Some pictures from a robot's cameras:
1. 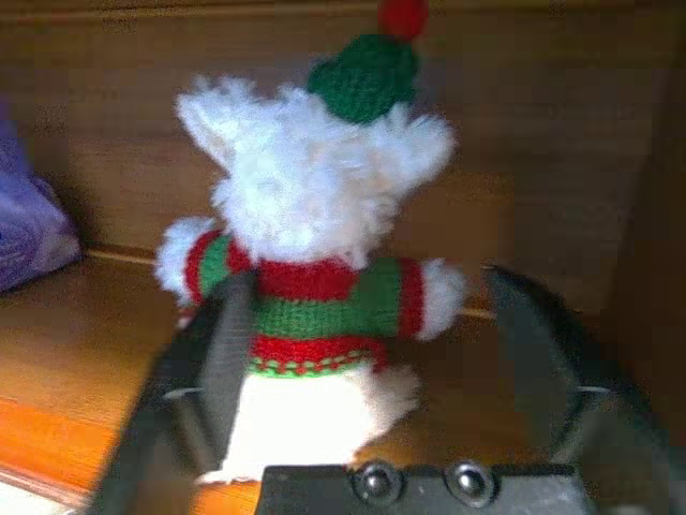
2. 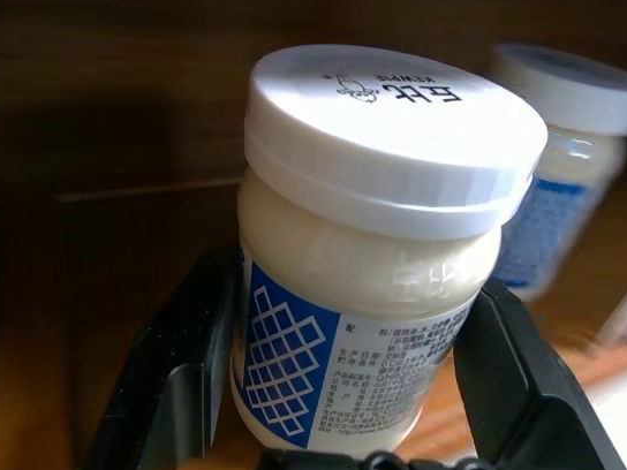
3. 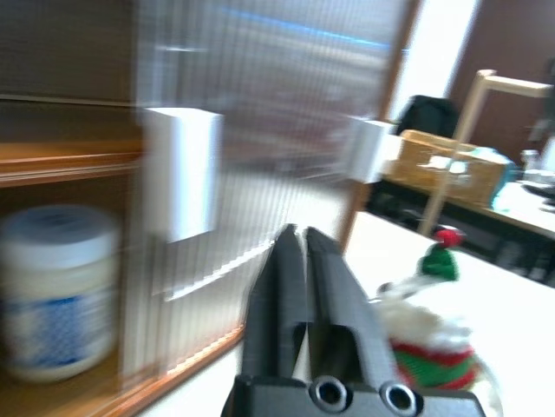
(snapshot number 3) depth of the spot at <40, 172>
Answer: around 13.6 cm
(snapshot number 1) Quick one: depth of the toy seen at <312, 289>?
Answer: around 13.7 cm
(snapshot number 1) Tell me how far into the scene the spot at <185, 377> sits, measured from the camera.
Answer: around 7.4 cm
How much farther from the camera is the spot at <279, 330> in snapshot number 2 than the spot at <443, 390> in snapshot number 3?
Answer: 2.2 cm
